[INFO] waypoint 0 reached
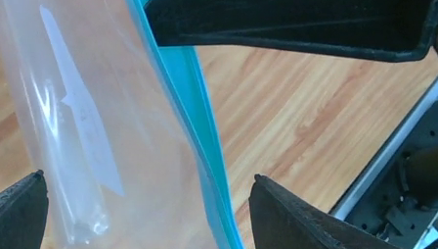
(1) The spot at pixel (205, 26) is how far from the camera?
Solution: 13.0 cm
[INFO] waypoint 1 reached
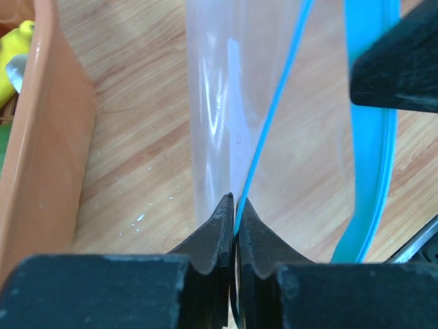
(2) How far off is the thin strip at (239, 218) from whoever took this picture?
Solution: 11.1 cm
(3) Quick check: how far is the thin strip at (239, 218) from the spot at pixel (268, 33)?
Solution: 32.3 cm
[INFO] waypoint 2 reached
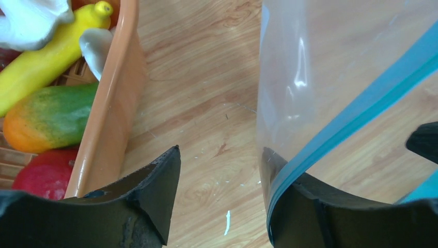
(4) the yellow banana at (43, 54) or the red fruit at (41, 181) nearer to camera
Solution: The red fruit
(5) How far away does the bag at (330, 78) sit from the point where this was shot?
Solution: 33.8 cm
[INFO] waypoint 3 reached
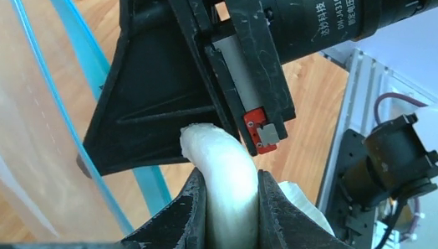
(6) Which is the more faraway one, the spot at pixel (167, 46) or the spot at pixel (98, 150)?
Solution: The spot at pixel (98, 150)
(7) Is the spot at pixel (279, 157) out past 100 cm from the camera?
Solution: Nope
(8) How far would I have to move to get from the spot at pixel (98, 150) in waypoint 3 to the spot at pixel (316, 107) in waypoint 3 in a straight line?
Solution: 45.6 cm
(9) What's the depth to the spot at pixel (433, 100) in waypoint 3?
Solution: 69.4 cm
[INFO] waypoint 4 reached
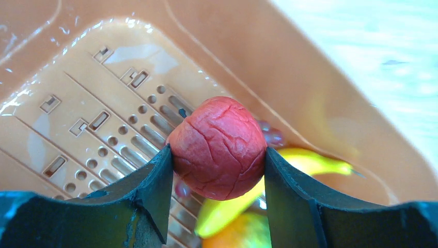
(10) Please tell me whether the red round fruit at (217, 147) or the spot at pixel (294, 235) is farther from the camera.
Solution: The red round fruit at (217, 147)
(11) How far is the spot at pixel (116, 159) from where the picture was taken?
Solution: 24.5 cm
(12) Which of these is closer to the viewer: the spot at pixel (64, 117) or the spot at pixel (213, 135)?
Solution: The spot at pixel (213, 135)
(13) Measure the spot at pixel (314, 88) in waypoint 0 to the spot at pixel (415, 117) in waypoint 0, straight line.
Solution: 12.5 cm
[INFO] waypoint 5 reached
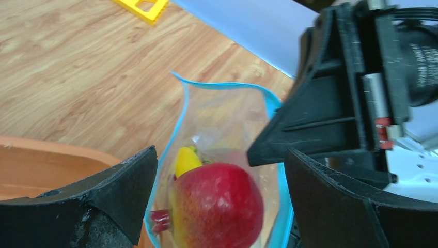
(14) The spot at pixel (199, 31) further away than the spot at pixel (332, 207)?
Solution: Yep
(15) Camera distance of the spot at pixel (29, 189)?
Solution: 27.0 cm
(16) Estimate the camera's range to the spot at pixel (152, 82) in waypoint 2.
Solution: 29.8 cm
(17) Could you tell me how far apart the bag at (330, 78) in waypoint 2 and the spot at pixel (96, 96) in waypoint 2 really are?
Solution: 32.2 cm
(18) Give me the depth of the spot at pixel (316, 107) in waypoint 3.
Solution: 56.8 cm
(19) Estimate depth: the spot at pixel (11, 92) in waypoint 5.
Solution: 34.8 cm
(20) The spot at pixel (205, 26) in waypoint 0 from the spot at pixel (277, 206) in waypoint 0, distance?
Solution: 5.7 cm
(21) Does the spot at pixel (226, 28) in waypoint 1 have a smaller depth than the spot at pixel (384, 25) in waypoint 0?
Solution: Nope
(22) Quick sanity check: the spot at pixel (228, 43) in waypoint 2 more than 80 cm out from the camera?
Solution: Nope
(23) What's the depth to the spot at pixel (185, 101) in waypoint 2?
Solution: 30.4 cm
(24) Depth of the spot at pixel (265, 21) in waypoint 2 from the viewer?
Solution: 32.8 cm
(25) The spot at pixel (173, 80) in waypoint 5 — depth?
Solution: 44.8 cm
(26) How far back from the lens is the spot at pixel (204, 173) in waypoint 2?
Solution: 30.3 cm
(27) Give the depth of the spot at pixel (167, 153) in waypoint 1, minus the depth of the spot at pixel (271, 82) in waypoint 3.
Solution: 21.6 cm
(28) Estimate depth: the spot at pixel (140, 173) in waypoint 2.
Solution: 9.8 cm
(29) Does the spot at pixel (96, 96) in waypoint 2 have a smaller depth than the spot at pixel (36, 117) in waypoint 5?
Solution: Yep
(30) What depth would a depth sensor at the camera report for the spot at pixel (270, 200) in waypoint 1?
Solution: 34.1 cm
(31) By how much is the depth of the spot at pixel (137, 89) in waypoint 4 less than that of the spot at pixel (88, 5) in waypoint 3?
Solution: 26.4 cm
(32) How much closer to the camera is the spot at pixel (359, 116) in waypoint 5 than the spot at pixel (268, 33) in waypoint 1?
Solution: 22.2 cm
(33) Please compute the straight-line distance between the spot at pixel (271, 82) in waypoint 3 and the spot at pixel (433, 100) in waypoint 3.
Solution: 70.4 cm
